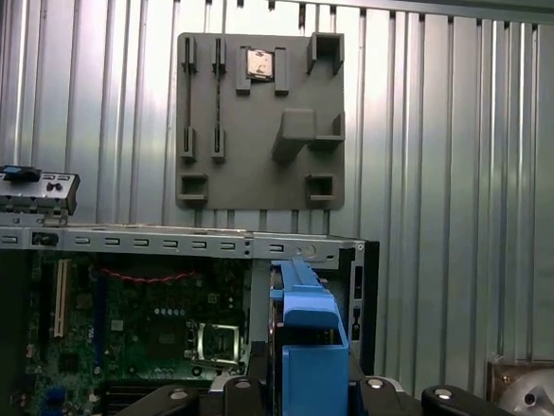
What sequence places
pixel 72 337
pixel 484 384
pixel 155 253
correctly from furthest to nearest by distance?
pixel 484 384 > pixel 72 337 > pixel 155 253

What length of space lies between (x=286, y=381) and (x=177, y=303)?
352 millimetres

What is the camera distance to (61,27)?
1.513ft

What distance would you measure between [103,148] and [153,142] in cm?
6.1

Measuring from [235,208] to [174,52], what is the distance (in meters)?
0.21

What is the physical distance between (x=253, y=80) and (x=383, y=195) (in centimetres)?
21.9

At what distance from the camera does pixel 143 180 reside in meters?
0.46

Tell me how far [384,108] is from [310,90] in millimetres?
101

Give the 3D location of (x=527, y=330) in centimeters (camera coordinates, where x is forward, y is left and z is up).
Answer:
(48.4, -33.1, -16.1)

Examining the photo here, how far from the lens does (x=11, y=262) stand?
396 millimetres

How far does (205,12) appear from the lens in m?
0.48

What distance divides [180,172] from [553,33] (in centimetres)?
53.3

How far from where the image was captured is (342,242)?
29.8 cm

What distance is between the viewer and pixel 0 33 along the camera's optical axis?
0.45 meters

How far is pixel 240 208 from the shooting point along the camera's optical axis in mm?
460

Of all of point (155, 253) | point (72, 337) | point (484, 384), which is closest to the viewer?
point (155, 253)

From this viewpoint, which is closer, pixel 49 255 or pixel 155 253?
pixel 155 253

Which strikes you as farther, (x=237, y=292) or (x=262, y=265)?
(x=237, y=292)

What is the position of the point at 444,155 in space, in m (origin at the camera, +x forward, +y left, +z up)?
(0.489, -0.220, 0.068)

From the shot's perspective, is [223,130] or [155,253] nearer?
[155,253]

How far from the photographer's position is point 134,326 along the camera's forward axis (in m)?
0.43

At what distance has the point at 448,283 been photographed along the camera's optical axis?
480 millimetres

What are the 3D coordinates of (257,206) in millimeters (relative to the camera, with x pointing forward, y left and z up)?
(462, 24, 2)
